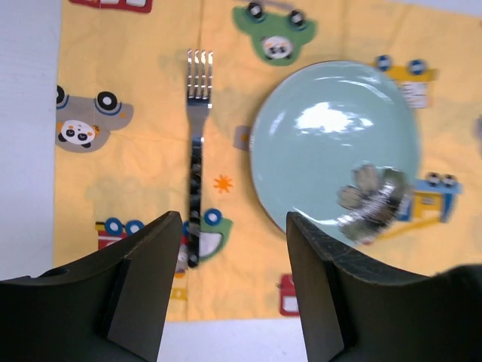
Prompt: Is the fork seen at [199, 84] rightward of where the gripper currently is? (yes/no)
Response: no

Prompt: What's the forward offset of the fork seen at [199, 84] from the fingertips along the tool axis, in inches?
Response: 7.0in

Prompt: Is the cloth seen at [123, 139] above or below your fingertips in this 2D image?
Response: above

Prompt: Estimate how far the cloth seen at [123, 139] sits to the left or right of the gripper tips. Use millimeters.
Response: left: 109mm

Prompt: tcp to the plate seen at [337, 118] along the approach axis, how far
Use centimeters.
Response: 17.5cm

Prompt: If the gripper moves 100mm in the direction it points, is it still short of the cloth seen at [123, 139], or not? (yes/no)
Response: yes

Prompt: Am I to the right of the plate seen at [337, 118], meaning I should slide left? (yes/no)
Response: no

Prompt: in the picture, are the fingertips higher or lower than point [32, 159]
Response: lower

